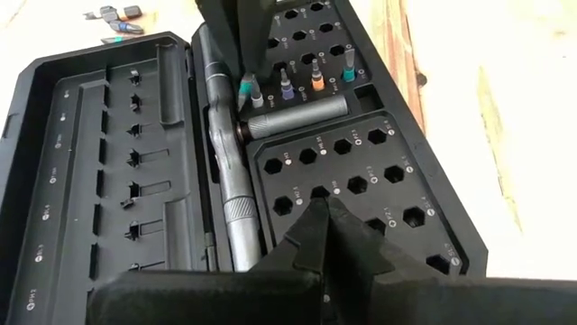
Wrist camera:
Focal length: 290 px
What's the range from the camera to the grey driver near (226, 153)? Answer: Approximately 12.9 cm
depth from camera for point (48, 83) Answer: Approximately 17.8 cm
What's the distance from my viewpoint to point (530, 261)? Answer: Approximately 12.3 cm
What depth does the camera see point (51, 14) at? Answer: Approximately 22.8 cm
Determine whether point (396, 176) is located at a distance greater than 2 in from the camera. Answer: Yes
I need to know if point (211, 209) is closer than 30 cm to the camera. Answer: Yes
